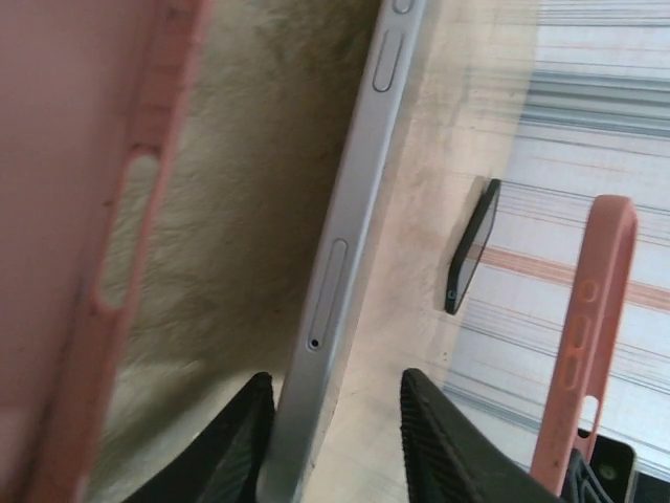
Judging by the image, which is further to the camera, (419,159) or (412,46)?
(419,159)

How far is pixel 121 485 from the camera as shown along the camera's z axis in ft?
0.251

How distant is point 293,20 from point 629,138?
26.06 inches

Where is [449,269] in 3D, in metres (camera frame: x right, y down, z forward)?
(0.105, 0.018, 0.360)

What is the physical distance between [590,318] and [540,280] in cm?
52.6

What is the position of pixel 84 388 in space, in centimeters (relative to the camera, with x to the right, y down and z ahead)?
(-3.7, 2.1, 6.0)

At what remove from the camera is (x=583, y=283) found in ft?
0.456

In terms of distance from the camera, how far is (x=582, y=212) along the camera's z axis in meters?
0.593

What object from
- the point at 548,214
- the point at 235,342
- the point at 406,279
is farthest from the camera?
the point at 548,214

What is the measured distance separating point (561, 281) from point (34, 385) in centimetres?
66.6

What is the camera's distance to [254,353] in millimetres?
107

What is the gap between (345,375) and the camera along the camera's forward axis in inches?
7.04

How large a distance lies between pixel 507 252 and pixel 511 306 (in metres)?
0.084

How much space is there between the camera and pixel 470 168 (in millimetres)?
322

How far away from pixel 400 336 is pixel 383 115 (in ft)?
0.644

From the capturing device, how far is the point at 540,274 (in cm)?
61.1

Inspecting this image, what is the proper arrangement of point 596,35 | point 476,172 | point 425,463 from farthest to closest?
point 596,35
point 476,172
point 425,463

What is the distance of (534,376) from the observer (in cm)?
60.6

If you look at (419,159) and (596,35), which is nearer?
(419,159)

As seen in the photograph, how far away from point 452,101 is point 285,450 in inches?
7.77

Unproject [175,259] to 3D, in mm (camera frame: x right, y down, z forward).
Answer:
(-28, 2, 74)

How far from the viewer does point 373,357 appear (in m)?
0.212
